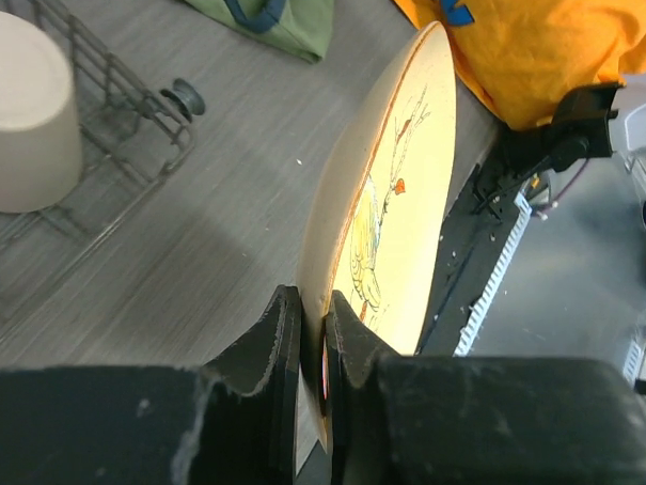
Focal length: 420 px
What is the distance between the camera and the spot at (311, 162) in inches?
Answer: Close to 17.4 inches.
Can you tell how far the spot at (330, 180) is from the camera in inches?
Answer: It's roughly 4.9 inches from the lens.
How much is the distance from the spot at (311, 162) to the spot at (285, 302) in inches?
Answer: The distance is about 13.3 inches.
